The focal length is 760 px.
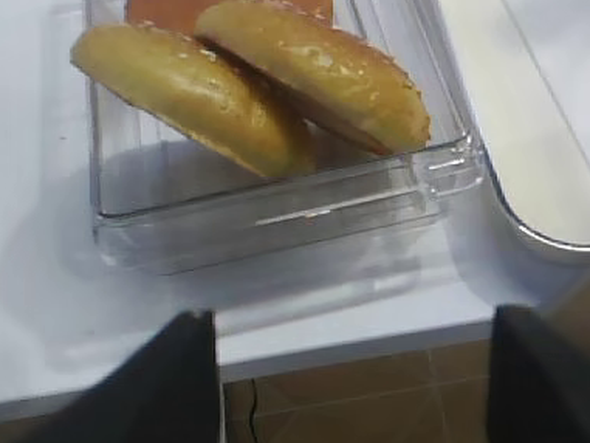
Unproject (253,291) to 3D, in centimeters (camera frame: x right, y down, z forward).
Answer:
(-1.7, 2.9, 31.2)

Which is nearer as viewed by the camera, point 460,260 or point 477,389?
point 460,260

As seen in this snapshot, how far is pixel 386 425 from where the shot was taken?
107.6 centimetres

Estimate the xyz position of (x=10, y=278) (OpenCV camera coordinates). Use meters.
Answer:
(-0.119, 0.024, 0.328)

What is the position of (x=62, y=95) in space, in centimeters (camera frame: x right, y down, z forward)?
(-11.4, -6.2, 38.3)

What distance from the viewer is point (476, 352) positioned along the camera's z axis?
1117mm

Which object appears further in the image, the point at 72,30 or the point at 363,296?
the point at 72,30

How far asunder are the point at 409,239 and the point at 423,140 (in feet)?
0.21

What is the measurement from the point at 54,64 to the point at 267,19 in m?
0.18

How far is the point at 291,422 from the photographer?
1.09 metres

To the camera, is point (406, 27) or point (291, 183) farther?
point (406, 27)

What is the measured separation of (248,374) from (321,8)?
6.52 inches

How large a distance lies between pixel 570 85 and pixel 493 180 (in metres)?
0.09

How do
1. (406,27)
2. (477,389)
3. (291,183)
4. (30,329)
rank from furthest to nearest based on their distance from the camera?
(477,389) > (406,27) > (30,329) > (291,183)

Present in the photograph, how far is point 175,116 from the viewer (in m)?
0.25

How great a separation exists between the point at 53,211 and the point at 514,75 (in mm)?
223

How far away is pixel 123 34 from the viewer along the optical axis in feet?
0.85

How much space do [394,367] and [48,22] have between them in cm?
82.3

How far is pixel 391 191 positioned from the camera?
0.28m

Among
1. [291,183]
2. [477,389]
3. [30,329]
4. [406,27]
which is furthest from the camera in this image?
[477,389]

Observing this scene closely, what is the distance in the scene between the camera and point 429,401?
1.09 meters

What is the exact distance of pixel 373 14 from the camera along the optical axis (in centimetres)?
38.8

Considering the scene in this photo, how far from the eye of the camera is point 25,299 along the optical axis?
1.056 feet
